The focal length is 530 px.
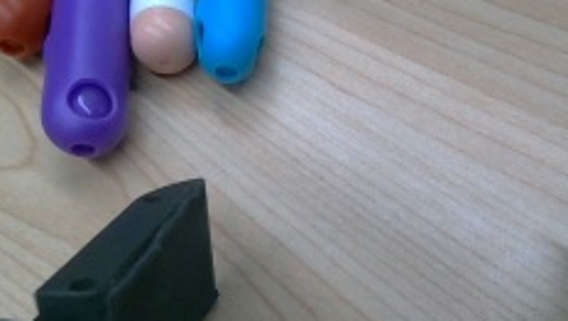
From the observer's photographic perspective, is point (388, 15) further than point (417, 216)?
Yes

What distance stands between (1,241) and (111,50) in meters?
0.045

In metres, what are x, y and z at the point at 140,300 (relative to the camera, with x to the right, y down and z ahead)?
(-0.017, 0.017, 0.066)

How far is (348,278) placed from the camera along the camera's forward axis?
0.339ft

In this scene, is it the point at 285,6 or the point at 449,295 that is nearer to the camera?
the point at 449,295

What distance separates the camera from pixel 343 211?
4.35 inches

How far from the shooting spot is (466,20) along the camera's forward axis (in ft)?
0.437

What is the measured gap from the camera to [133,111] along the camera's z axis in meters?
0.130

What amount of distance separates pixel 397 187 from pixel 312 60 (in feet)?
0.132

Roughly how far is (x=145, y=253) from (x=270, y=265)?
41 mm

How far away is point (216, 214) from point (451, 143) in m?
0.053

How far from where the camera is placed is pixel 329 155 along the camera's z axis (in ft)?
0.386

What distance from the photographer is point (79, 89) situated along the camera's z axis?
0.377ft

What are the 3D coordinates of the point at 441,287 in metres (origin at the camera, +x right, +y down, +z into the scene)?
(0.031, 0.025, 0.100)

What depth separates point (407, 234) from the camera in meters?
0.106

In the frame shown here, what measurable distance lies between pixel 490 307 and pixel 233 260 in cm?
5.1

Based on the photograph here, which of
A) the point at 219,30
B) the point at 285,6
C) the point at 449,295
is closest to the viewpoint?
the point at 449,295

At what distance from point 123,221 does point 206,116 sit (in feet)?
0.175

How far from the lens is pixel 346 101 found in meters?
0.124

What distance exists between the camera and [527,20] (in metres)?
0.131

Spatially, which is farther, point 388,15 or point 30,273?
point 388,15

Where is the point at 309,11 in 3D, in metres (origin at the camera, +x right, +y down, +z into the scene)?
(0.007, -0.039, 0.140)

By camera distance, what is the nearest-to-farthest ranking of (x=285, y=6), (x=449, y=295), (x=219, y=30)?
(x=449, y=295)
(x=219, y=30)
(x=285, y=6)
